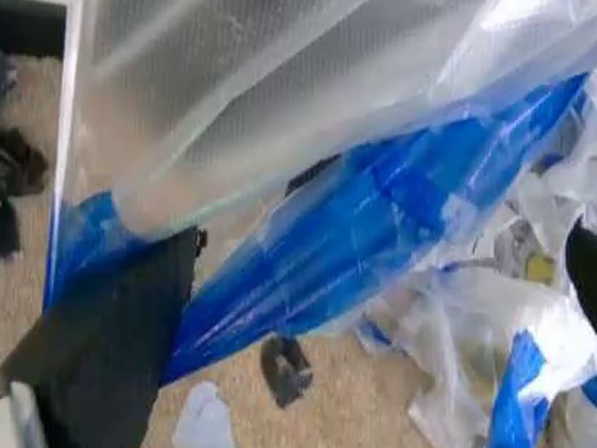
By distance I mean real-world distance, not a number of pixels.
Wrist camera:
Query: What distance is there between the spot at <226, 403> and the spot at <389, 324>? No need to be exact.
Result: Just about 23 centimetres.
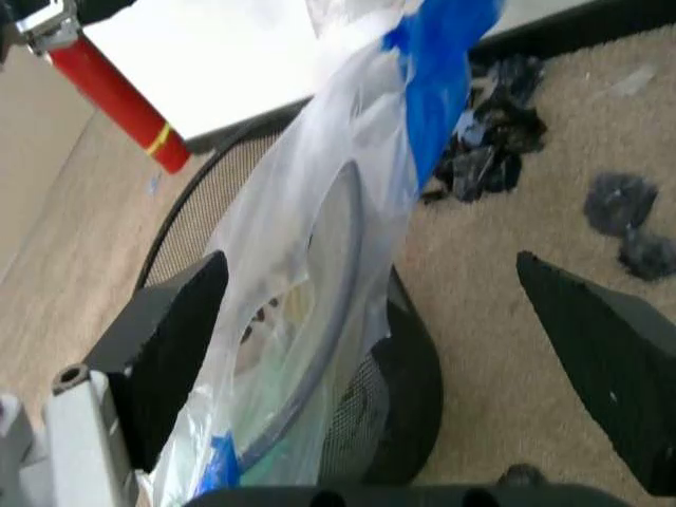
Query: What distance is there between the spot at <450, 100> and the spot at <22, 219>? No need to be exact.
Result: Just about 204 centimetres.
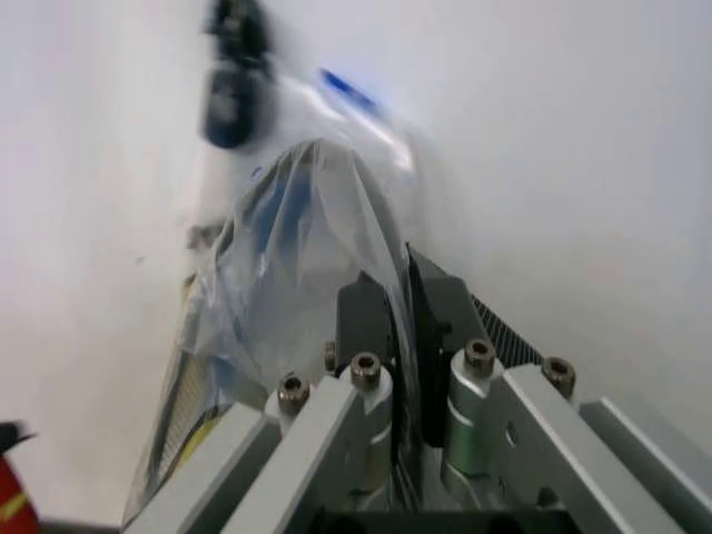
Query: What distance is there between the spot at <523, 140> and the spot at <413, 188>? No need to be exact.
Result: Just about 10 centimetres.
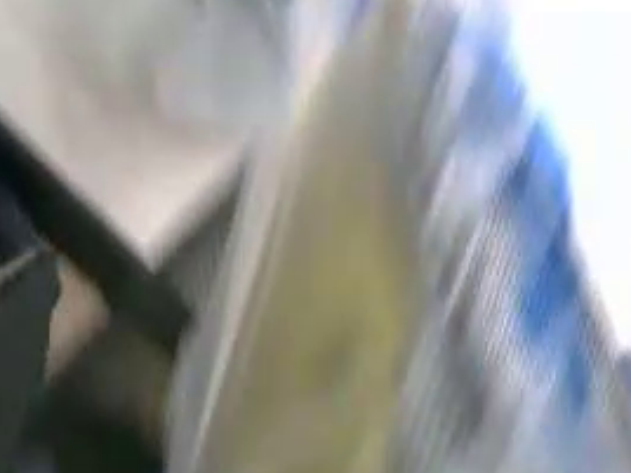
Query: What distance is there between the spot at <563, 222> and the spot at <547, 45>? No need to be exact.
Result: Just about 18 centimetres.
